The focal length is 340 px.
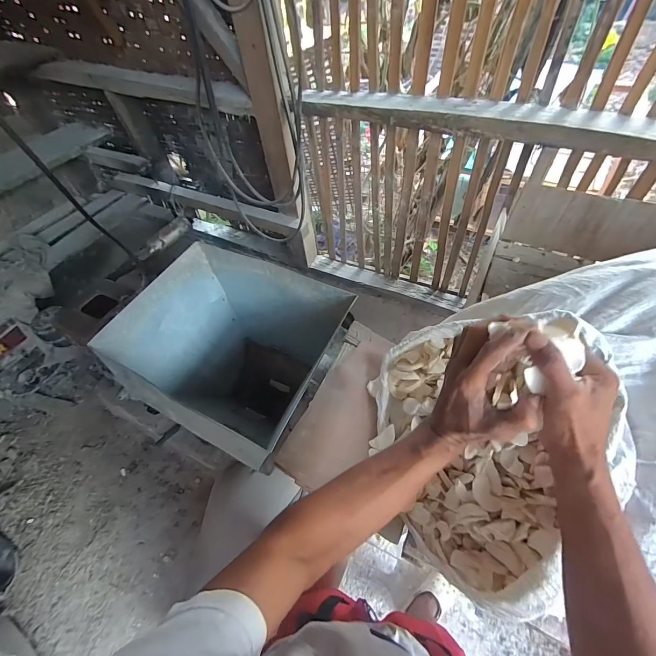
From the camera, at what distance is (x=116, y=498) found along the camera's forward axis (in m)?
1.463

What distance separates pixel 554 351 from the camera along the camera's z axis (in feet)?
1.002

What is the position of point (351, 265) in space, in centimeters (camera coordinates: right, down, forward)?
(10.0, -26.0, 141.1)

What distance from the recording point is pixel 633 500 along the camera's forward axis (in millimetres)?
354

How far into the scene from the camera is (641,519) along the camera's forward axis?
344 mm

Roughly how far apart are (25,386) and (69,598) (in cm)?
100.3

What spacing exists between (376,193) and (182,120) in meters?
0.781

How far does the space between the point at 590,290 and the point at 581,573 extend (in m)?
0.342

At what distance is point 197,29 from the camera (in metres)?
0.844

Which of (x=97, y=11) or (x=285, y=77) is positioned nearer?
(x=285, y=77)

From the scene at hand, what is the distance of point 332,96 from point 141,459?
5.360 feet

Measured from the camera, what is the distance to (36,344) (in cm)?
163.7

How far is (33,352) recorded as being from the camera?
5.376 ft

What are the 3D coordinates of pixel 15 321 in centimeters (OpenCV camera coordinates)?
(-141.0, -3.0, 151.9)

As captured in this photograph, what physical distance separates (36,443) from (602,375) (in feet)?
7.490

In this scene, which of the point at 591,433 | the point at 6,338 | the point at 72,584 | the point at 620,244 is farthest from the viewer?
the point at 6,338

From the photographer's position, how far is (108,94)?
3.940ft

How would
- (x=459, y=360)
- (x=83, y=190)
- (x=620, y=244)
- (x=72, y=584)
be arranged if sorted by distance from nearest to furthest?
(x=459, y=360)
(x=620, y=244)
(x=72, y=584)
(x=83, y=190)

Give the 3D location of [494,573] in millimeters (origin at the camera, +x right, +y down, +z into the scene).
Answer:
(206, 304, 417)

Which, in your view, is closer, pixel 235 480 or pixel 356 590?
pixel 235 480

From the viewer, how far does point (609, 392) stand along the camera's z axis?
312 millimetres

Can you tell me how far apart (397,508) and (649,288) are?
0.418m

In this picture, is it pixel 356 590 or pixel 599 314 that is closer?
pixel 599 314
